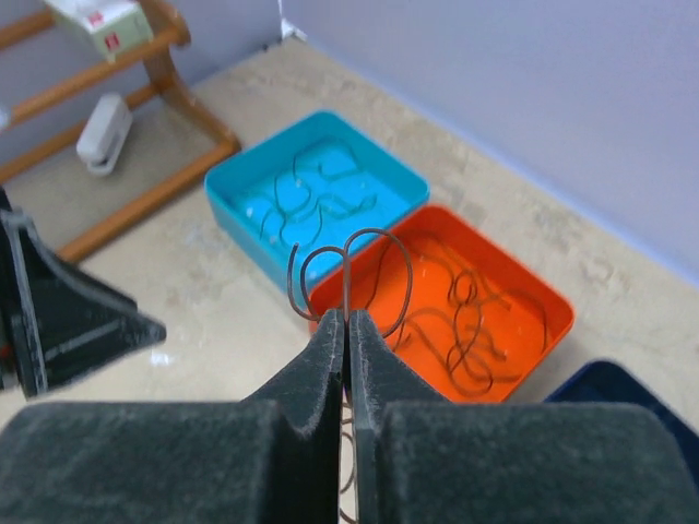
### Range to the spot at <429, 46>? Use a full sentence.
From the viewpoint of this photo, the spot at <429, 46> is 59.2 cm away.

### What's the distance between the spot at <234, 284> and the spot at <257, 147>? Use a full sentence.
The spot at <234, 284> and the spot at <257, 147> sit about 15.7 cm from each other.

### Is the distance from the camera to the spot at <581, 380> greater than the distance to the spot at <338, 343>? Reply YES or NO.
YES

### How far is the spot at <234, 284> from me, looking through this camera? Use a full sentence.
The spot at <234, 284> has a depth from the camera of 50.4 cm.

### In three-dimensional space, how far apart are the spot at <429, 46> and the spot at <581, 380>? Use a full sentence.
As the crow flies, the spot at <429, 46> to the spot at <581, 380> is 42.7 cm.

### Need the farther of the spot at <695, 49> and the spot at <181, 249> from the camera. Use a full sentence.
In this photo, of the spot at <695, 49> and the spot at <181, 249>, the more distant one is the spot at <181, 249>.

